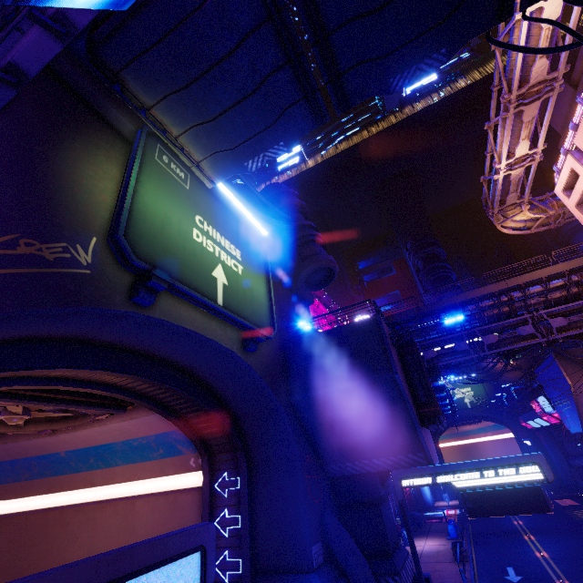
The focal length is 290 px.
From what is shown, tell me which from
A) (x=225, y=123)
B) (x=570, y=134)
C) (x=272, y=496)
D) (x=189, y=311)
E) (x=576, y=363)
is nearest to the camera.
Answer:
(x=225, y=123)

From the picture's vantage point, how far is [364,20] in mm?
6137

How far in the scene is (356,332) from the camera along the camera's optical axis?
13477mm

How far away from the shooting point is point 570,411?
1019 inches

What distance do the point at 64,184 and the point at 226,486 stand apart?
13.5m

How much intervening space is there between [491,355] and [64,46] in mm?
30451

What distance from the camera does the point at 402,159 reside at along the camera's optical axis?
71.4m

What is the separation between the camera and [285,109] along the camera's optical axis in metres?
7.47

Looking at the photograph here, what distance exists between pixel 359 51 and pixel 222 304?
7911 millimetres

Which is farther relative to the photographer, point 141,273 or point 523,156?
point 523,156

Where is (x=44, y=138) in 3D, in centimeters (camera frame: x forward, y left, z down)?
(691, 587, -362)

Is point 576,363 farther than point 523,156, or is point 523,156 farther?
point 576,363

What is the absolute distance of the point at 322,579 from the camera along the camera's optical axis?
10711 mm

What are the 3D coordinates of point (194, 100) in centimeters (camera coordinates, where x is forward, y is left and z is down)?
(702, 234, -460)

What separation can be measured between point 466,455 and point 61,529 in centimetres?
8478

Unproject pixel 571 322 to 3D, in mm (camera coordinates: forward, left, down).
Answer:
(23453, -22537, 2529)

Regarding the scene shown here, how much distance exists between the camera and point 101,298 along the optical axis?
22.5 ft

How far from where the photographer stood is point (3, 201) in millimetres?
5695

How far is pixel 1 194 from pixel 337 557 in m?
15.9

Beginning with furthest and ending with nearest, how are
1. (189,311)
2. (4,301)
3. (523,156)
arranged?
(523,156) → (189,311) → (4,301)

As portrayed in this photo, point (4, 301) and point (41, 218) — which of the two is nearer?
point (4, 301)

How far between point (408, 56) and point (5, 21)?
7.90 m

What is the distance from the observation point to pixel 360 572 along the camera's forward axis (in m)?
11.3
